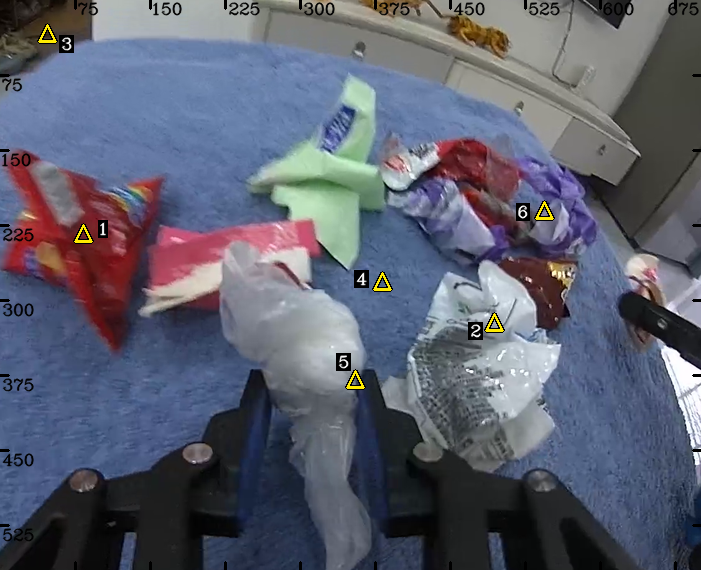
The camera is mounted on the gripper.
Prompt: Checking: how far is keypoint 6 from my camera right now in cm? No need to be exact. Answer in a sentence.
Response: The camera depth at keypoint 6 is 23 cm.

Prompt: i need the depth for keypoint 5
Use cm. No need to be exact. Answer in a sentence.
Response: The z-distance from the camera to keypoint 5 is 11 cm.

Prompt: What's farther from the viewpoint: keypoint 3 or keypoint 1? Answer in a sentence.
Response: In terms of distance to the camera, between keypoint 3 and keypoint 1 the larger belongs to keypoint 3.

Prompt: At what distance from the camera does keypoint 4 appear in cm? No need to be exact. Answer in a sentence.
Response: The camera depth at keypoint 4 is 20 cm.

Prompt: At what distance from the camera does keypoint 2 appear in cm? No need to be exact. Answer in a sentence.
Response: The camera sees keypoint 2 at a depth of 13 cm.

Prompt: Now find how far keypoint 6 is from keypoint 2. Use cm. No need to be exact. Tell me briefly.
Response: Straight-line distance, keypoint 2 to keypoint 6: 15 cm.

